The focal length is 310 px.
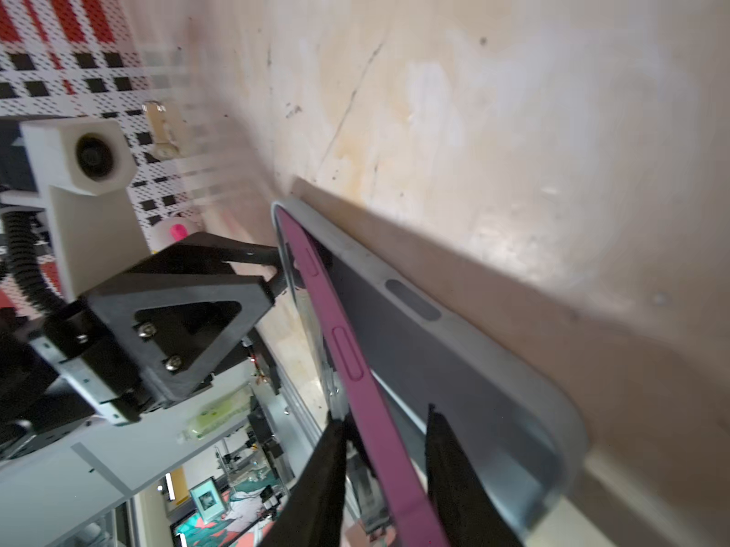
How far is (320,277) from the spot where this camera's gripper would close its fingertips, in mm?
52

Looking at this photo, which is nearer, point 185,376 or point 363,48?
point 363,48

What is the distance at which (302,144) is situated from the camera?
12.7 centimetres

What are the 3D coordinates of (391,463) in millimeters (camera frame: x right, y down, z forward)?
(6, 36, 63)

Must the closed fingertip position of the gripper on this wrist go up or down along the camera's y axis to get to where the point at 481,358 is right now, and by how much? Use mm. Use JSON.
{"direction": "up", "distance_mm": 29}

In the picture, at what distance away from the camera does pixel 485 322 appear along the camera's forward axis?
3.09 inches

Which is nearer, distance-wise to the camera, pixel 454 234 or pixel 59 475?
pixel 454 234

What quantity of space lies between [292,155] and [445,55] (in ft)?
0.31

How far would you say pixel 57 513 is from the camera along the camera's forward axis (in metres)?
0.84

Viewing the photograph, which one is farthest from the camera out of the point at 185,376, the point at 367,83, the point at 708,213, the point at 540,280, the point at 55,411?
the point at 55,411

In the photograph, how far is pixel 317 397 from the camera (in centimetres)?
27.8

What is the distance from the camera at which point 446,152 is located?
2.69 inches

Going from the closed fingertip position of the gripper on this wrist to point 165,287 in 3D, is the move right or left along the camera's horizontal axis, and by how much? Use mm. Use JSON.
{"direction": "left", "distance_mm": 101}

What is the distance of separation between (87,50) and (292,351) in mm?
544

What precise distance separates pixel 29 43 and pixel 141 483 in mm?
1011

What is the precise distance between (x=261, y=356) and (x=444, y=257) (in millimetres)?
398

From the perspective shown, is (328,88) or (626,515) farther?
(328,88)

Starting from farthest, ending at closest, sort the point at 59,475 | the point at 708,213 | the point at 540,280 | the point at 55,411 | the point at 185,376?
the point at 59,475 > the point at 55,411 > the point at 185,376 > the point at 540,280 > the point at 708,213

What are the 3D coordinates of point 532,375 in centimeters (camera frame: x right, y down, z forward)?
(3.9, 2.2, 6.9)

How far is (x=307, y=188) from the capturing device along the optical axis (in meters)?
0.14

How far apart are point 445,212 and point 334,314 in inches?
1.66

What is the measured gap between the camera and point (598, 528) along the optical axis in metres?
0.07

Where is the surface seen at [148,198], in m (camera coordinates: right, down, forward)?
(-0.401, -0.131, 0.598)

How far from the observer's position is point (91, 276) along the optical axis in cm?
17.5

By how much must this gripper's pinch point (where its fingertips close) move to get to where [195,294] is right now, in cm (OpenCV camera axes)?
(-8.8, -3.9, 6.0)

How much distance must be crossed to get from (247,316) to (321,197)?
0.238ft

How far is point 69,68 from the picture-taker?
47.9 centimetres
